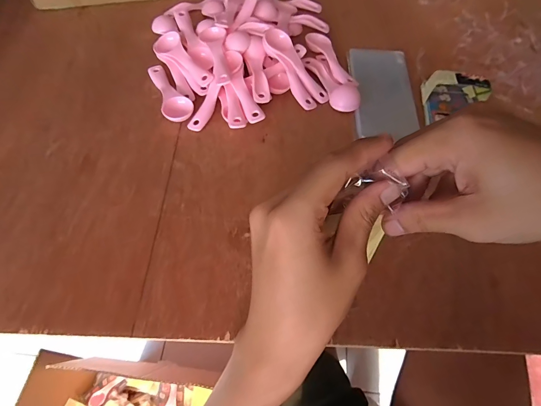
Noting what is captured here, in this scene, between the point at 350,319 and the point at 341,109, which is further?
the point at 341,109

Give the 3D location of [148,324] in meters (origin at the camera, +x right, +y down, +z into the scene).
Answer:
(-0.101, 0.101, 0.273)

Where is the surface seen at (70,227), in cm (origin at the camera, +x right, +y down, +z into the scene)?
(-19.7, 2.4, 32.3)

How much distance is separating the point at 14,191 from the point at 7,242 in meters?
0.059

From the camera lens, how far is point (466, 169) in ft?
0.562

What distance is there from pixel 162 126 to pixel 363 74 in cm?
26.6

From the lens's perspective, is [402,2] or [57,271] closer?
[57,271]

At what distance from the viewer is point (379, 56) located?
45.6 cm

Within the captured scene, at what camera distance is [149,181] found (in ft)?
1.147

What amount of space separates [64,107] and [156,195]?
0.630 feet

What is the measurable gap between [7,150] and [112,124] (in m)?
0.119

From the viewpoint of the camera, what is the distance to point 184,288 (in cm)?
28.7

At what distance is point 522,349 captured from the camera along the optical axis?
269mm

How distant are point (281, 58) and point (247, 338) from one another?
332 millimetres

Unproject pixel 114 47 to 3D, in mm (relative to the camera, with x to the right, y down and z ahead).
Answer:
(-220, -220, 466)

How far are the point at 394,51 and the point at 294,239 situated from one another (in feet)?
1.341

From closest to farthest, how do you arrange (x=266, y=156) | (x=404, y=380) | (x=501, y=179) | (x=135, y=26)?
(x=501, y=179)
(x=266, y=156)
(x=404, y=380)
(x=135, y=26)

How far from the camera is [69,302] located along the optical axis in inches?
11.14

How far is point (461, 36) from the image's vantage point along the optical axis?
0.492m

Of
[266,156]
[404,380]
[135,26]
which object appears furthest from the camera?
[135,26]

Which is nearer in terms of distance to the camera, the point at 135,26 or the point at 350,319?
the point at 350,319

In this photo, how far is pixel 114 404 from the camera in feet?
2.551

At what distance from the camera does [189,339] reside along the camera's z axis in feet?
0.880
